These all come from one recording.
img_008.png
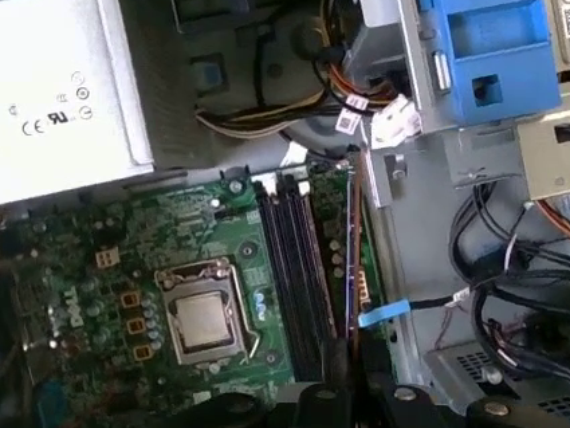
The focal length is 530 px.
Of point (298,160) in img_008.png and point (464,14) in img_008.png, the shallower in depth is point (464,14) in img_008.png.
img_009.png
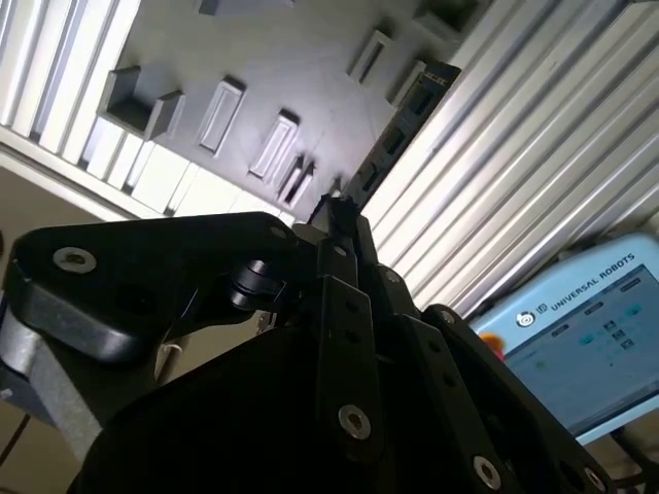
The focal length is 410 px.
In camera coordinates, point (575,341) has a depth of 0.394 m.
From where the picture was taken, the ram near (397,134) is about 0.147 m away.
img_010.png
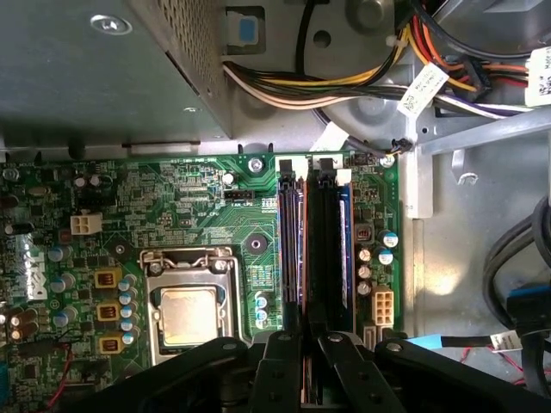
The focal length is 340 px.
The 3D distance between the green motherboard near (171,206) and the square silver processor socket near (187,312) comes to 0.059 m.
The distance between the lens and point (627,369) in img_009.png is 0.410 m.
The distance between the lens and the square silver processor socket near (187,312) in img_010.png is 0.185 m.
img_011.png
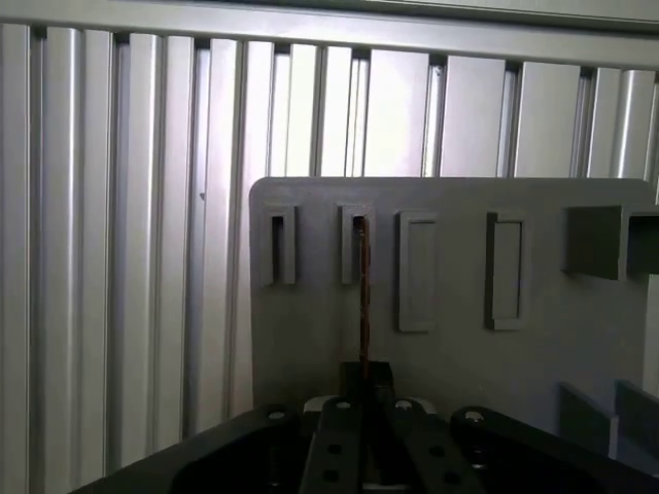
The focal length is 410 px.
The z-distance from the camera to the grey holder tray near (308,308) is 0.203 m.
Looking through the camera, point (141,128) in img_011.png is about 0.202 m away.
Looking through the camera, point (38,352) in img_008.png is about 0.363 m away.
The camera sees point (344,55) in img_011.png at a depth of 0.202 m.
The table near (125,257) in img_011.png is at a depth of 0.206 m.
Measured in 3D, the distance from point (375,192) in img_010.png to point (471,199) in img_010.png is 0.067 m.
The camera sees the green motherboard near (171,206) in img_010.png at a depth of 0.186 m.
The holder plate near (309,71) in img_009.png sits 0.300 m from the camera.
